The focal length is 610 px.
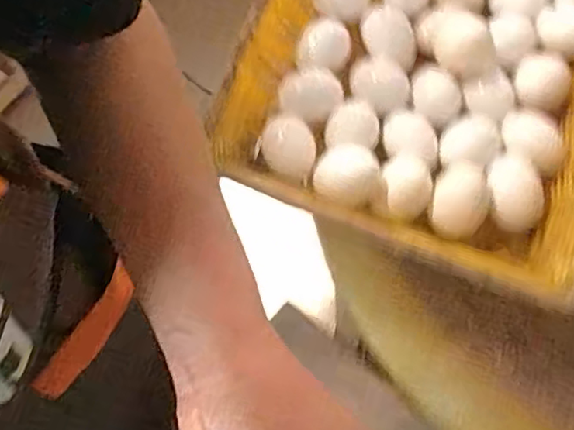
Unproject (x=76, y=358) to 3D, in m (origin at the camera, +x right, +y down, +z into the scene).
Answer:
(-0.130, 0.087, 0.390)

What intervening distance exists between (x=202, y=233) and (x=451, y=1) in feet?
1.20

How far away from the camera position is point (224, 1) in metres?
0.48

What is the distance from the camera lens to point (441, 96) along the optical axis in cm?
48.6

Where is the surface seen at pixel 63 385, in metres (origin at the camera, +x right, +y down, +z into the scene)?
(-0.136, 0.103, 0.388)

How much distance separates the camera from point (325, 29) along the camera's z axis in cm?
50.5

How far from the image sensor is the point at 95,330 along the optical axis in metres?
0.40

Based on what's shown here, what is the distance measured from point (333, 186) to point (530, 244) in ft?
0.51

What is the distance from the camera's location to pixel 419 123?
0.47 meters

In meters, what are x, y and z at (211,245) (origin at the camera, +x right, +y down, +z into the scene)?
(-0.032, 0.012, 0.264)

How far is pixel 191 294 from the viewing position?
0.828 feet

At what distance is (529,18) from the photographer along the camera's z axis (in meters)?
0.50

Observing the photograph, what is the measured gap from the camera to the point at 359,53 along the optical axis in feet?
1.66

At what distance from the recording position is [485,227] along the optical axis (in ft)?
1.53
